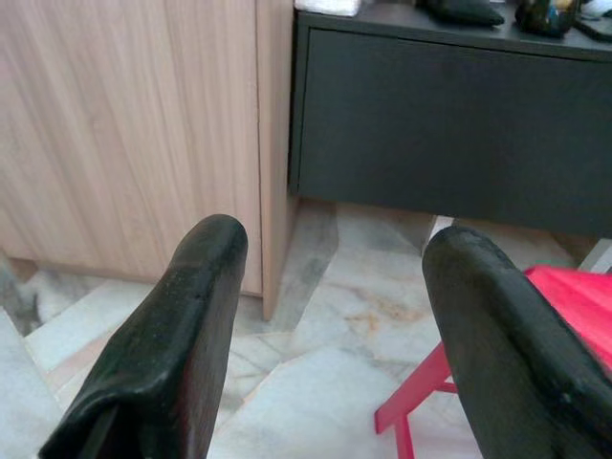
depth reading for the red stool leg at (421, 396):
21.0 in
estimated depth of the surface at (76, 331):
31.0 in
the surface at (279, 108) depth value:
23.7 in
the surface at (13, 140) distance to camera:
23.8 in
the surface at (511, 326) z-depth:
2.6 in
